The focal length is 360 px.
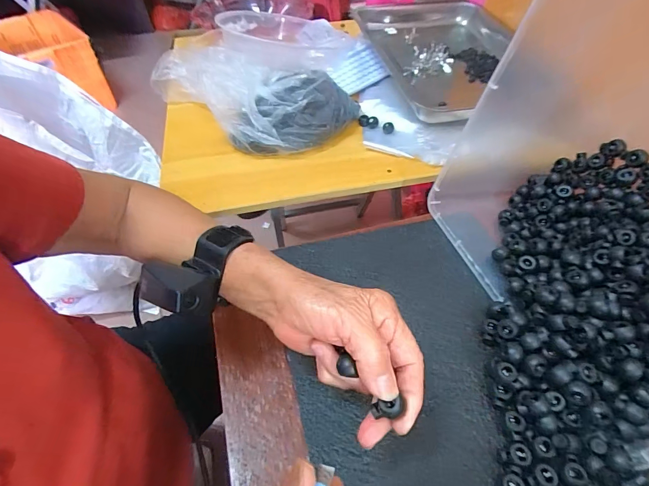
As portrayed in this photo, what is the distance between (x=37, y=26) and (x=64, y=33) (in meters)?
0.118

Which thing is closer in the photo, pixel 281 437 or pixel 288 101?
pixel 281 437

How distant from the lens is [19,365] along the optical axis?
23.0cm

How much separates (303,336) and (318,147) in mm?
333

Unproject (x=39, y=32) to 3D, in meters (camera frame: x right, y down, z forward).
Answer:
(-1.276, -0.947, 1.613)

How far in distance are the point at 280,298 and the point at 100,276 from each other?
30.04 inches

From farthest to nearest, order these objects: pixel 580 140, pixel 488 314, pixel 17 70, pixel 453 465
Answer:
pixel 17 70 → pixel 580 140 → pixel 488 314 → pixel 453 465

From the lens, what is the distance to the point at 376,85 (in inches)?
24.19

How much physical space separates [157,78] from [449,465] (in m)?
0.643

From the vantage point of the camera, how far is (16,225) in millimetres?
246

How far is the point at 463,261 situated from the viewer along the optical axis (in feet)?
1.265

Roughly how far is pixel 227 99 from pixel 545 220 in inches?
16.22

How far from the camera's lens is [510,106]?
18.60 inches

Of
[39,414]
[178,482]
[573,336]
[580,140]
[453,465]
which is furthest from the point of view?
[580,140]

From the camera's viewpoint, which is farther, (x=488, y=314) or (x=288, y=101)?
(x=288, y=101)

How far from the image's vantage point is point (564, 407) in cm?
27.7

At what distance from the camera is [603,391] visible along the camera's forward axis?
0.911ft

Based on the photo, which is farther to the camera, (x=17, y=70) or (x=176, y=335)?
(x=17, y=70)

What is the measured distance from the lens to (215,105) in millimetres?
471

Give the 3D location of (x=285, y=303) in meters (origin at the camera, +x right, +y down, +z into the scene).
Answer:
(-0.027, 0.043, 0.252)

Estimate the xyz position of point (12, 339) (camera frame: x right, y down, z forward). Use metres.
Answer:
(-0.199, 0.062, 0.229)

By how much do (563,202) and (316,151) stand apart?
315 millimetres

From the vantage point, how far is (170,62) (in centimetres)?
57.3
